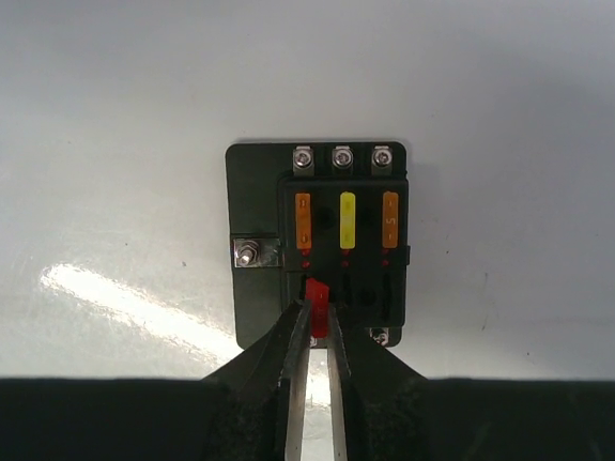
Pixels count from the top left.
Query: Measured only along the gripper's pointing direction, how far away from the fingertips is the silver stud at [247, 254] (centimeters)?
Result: roughly 2.7 cm
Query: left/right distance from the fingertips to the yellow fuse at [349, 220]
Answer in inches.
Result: 0.5 in right
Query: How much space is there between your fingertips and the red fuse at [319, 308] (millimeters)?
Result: roughly 11 mm
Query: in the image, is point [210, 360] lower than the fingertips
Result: yep
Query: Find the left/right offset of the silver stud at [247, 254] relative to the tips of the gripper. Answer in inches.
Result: 1.0 in left
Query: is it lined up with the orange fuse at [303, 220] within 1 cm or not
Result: nope
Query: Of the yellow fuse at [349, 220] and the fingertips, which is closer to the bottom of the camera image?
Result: the fingertips
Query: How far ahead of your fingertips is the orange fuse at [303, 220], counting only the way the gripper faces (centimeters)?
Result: roughly 2.4 cm
